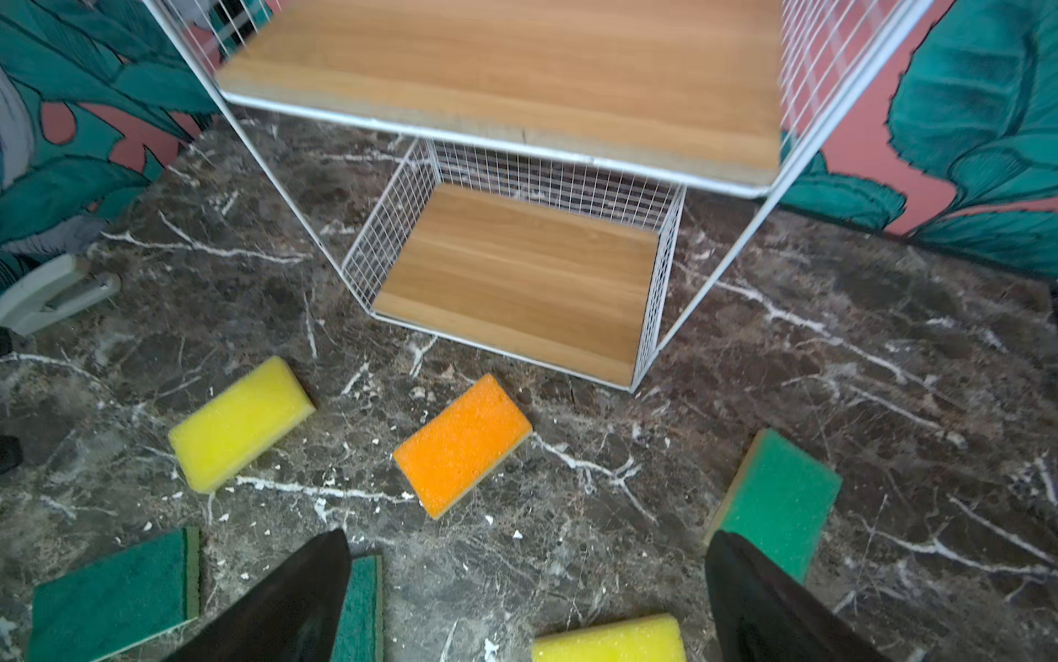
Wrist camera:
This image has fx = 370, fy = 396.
Question: So how far away from us is the yellow sponge seen at (262, 405) in this picture, in centimetres? Format: JSON
Answer: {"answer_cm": 36.6}

Question: What's the grasp width for the orange sponge seen at (464, 442), in centimetres? Format: JSON
Answer: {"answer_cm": 6.9}

Question: Is the yellow sponge seen at (262, 405) small enough across to fit a 13 centimeters opening? Format: JSON
Answer: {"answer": true}

